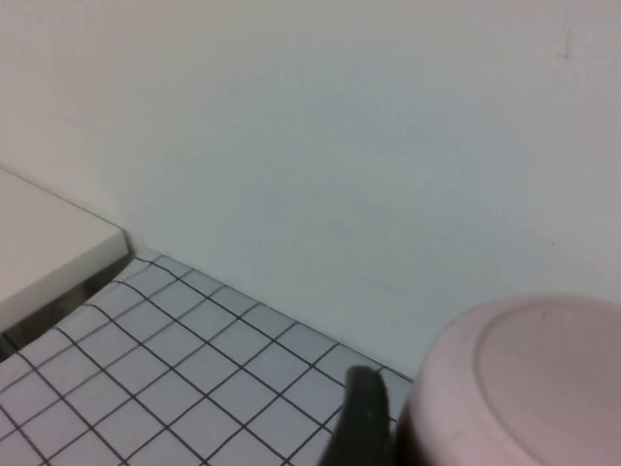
- How far is the surface at (131, 324) located from the surface at (223, 98)? In cm, please.
- about 23.4 cm
- In terms of distance to the camera, which is greater: the surface at (565, 126) or the surface at (106, 88)?
- the surface at (106, 88)
- From where this photo was taken, how far away is the surface at (110, 448)? In cm, please.
- about 44.1 cm
- Checking: how far is the surface at (110, 448) from the surface at (364, 272)? In cm, please.
- about 22.3 cm
- is the surface at (355, 267) more distant from the lens than the surface at (131, 324)
Reply YES or NO.
- NO
- How much distance separates the camera from the surface at (364, 272)? In cm, please.
- about 44.0 cm
- Tell me the distance from the viewpoint to the surface at (223, 98). In cm, please.
- about 42.9 cm
